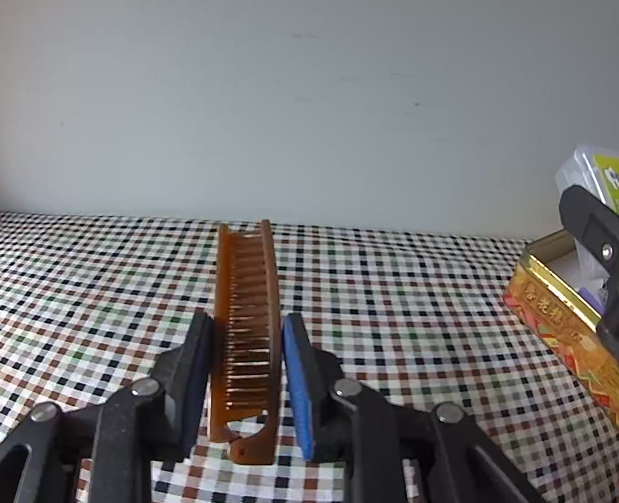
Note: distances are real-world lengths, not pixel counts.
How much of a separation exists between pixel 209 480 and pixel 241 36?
0.448 metres

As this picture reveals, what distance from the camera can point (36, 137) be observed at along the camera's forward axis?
1.208ft

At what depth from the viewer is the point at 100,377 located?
0.246 meters

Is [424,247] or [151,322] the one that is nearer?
[151,322]

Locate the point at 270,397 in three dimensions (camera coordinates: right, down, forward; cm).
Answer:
(-1.3, 5.3, 11.4)

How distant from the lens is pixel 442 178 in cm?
46.8

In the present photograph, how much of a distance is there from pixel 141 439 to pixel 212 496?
0.608 feet

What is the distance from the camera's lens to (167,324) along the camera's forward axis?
31.5 centimetres

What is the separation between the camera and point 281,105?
1.278 ft

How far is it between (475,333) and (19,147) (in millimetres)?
695

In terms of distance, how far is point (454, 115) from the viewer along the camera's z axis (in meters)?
0.418

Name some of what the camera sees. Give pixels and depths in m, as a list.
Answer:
- comb (245, 341): 0.121 m
- checked worktop (35, 330): 0.260 m

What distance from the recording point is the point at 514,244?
540 mm

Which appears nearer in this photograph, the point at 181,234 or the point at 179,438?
the point at 179,438

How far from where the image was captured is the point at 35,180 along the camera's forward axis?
1.335 ft

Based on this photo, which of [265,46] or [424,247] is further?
[424,247]

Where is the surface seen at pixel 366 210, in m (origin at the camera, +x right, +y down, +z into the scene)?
(0.083, -0.058, 0.482)

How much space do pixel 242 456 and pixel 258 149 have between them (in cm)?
37.5
